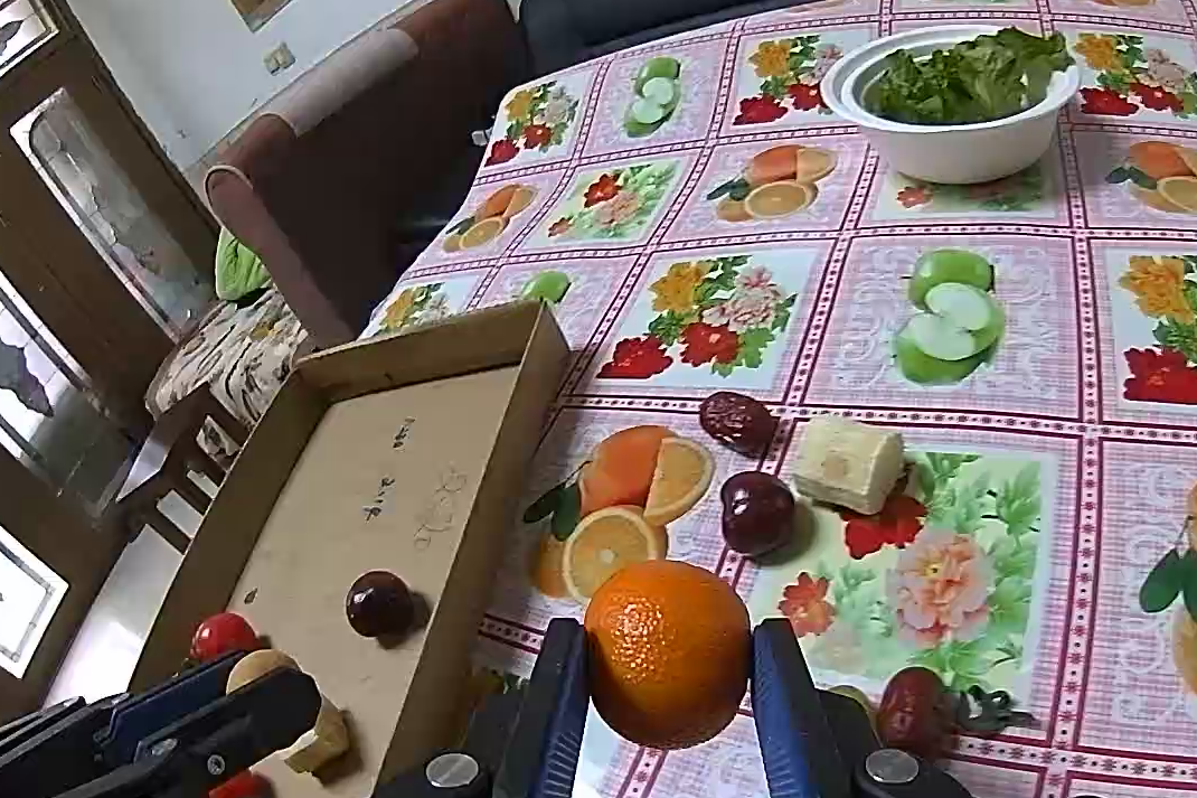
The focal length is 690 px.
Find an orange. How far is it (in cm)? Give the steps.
Position in the image: (668, 628)
Edges: (661, 560), (677, 746)
Size in pixels = sqrt((677 - 661)**2 + (746 - 560)**2) = 187 px
Physical size ~ 3.4 cm
Depth = focal length * physical size / size in pixels = 690 * 3.4 / 187 = 12.5 cm
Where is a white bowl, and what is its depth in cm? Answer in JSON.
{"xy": [991, 148], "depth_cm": 29.1}
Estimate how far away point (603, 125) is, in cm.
51.9
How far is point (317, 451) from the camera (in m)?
0.402
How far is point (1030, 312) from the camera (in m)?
0.262
